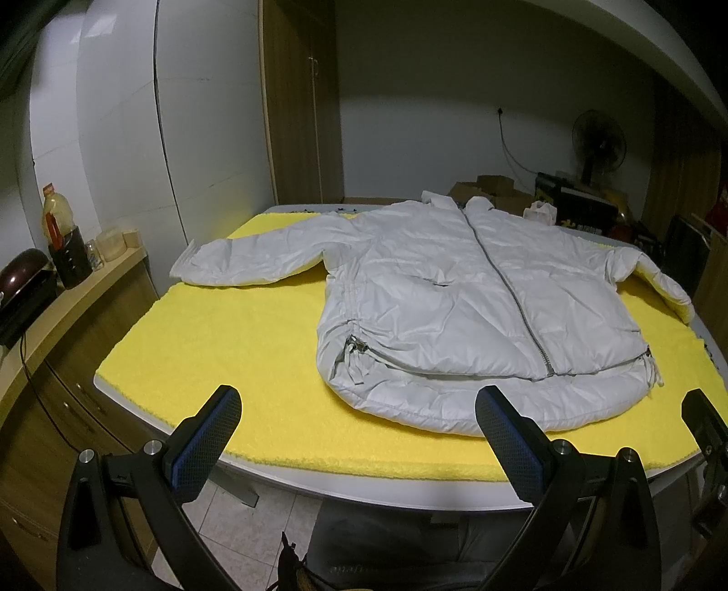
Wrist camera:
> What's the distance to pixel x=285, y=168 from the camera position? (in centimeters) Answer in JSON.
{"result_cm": 102.1}
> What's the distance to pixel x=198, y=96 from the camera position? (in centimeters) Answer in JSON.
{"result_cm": 45.3}
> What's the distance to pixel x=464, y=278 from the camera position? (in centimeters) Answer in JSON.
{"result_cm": 43.8}
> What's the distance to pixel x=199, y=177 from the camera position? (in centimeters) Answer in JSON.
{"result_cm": 55.3}
